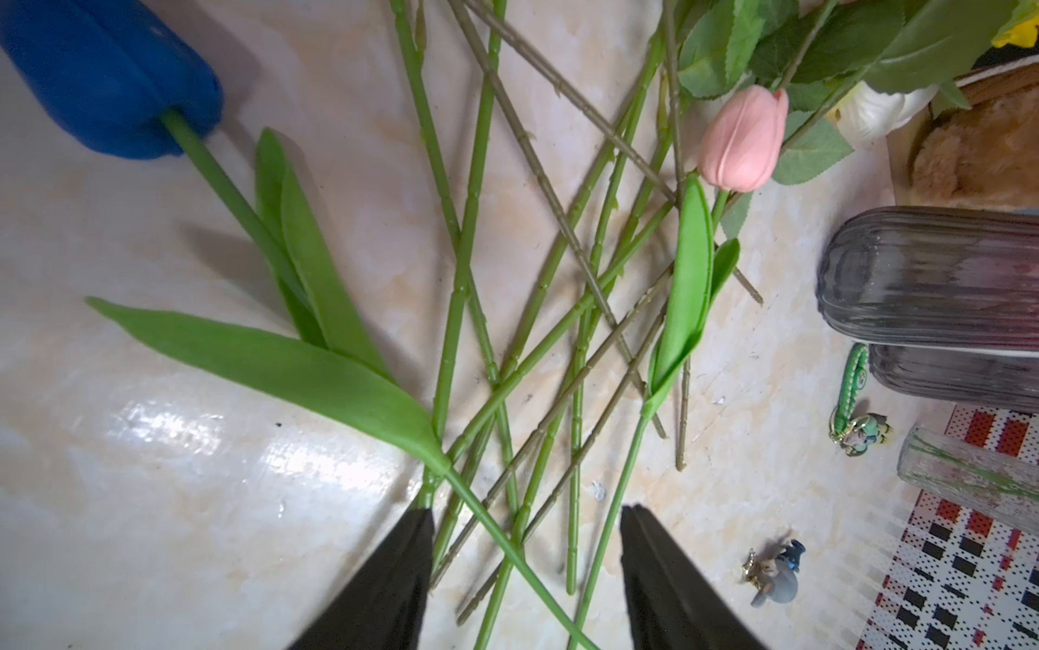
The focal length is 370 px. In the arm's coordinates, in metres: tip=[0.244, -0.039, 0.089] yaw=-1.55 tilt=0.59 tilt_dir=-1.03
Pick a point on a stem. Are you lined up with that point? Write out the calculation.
Stem: at (175, 123)
Where the gripper would land: (448, 427)
Offset right in the picture ≈ -0.070 m
Offset up in the picture ≈ 0.097 m
Picture right, in the arm's axes = (cos(yaw), sin(yaw)) = (cos(-1.55), sin(-1.55)) = (0.021, -1.000)
Picture up, in the arm's axes = (-sin(yaw), cos(yaw)) = (1.000, 0.021)
Move = offset right × picture right + offset up × picture up = -0.070 × (0.021, -1.000) + 0.097 × (1.000, 0.021) = (0.096, 0.072) m
Goal = tip + move = (0.244, -0.039) + (0.096, 0.072) = (0.340, 0.033) m
Distance to move = √(0.096² + 0.072²) = 0.120 m
Lined up (within 0.02 m)? 0.120 ≥ 0.02, so no
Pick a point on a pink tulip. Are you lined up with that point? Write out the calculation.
Pink tulip: at (741, 145)
Where the gripper would land: (448, 427)
Offset right in the picture ≈ 0.127 m
Offset up in the picture ≈ 0.108 m
Picture right, in the arm's axes = (cos(yaw), sin(yaw)) = (cos(-1.55), sin(-1.55)) = (0.021, -1.000)
Picture up, in the arm's axes = (-sin(yaw), cos(yaw)) = (1.000, 0.021)
Move = offset right × picture right + offset up × picture up = 0.127 × (0.021, -1.000) + 0.108 × (1.000, 0.021) = (0.111, -0.125) m
Goal = tip + move = (0.244, -0.039) + (0.111, -0.125) = (0.355, -0.164) m
Distance to move = √(0.111² + (-0.125)²) = 0.167 m
Lined up (within 0.02 m)? 0.167 ≥ 0.02, so no
